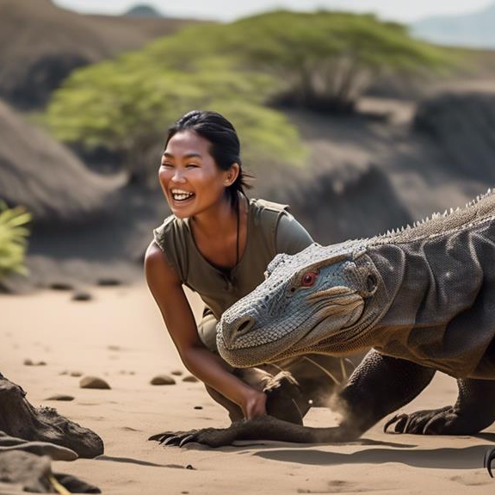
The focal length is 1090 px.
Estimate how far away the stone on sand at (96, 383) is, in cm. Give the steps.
Edge pixels: (78, 383), (109, 384)
True span ~ 17.4 cm
Apparent span = sqrt((109 - 78)**2 + (384 - 383)**2) = 31 px
Depth = focal length * true span / apparent span = 1090 * 17.4 / 31 = 611.8 cm
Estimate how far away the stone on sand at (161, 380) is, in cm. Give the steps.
Edge pixels: (149, 381), (176, 381)
True span ~ 16.0 cm
Apparent span = 176 - 149 = 27 px
Depth = focal length * true span / apparent span = 1090 * 16.0 / 27 = 645.9 cm
